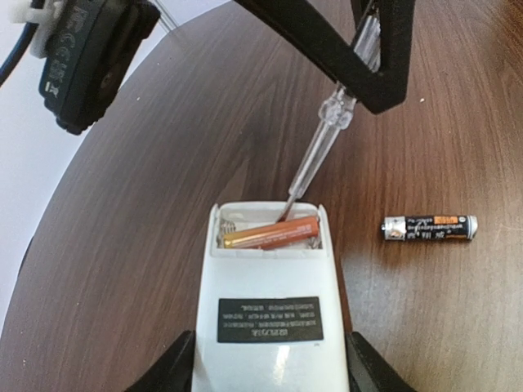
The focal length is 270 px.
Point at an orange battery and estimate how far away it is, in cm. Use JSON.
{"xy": [283, 233], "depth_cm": 12.0}
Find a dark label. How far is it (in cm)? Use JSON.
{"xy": [264, 320], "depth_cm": 8.9}
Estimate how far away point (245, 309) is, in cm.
9.2
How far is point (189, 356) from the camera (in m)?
0.079
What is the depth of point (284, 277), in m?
0.101
